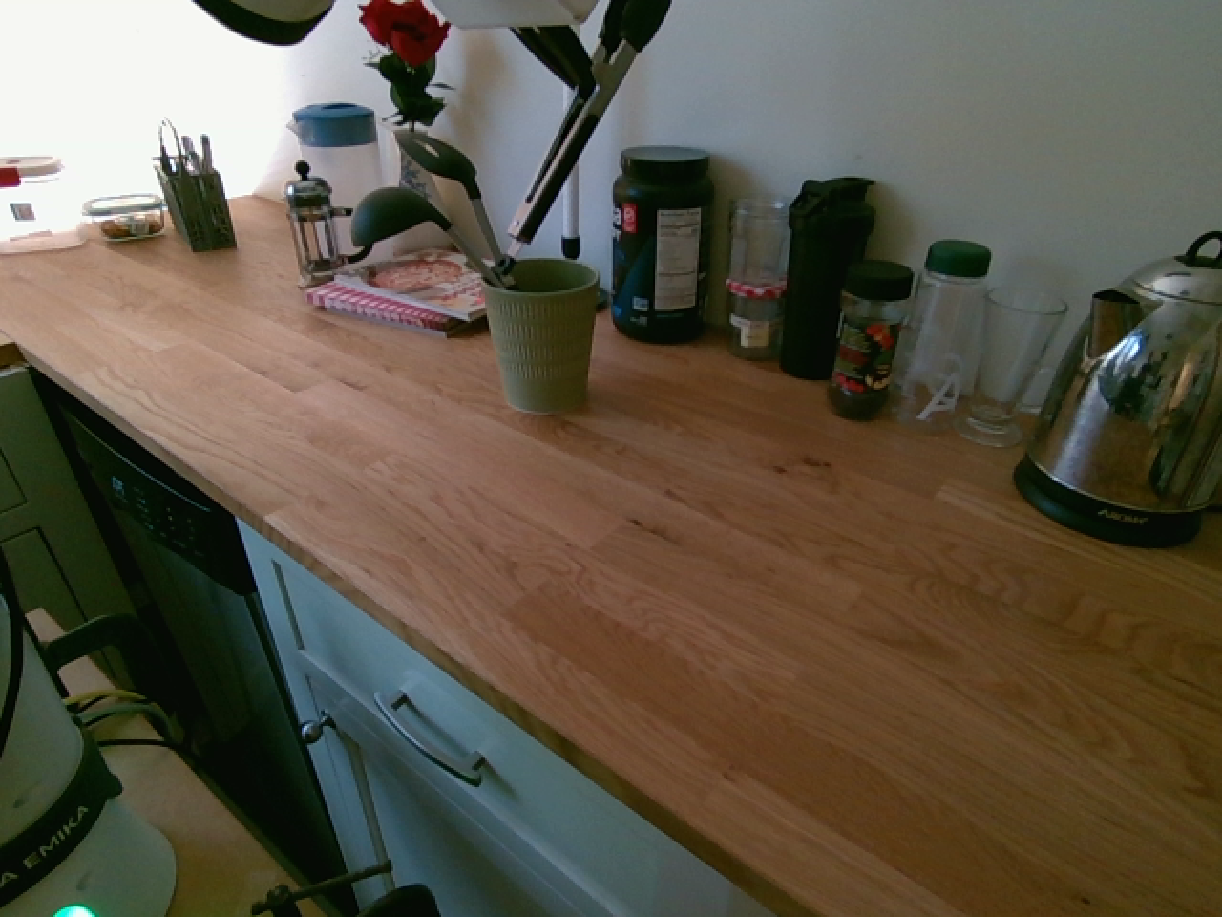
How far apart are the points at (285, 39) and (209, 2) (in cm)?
5.0
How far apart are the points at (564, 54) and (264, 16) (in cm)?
25.4
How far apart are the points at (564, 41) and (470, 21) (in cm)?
9.0
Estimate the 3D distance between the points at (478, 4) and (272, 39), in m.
0.191
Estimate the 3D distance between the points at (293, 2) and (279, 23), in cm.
2.1
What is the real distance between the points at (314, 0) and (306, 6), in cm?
0.7
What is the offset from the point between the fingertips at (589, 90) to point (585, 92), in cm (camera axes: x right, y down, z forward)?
-0.3, 0.8, -1.2
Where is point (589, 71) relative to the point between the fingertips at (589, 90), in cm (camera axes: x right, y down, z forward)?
0.1, -0.8, -1.9
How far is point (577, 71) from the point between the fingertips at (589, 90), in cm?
3.1
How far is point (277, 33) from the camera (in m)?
0.516
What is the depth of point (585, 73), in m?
0.684
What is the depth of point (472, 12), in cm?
65.1
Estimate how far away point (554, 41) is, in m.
0.644
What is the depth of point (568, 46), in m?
0.657
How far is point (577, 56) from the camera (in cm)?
66.9
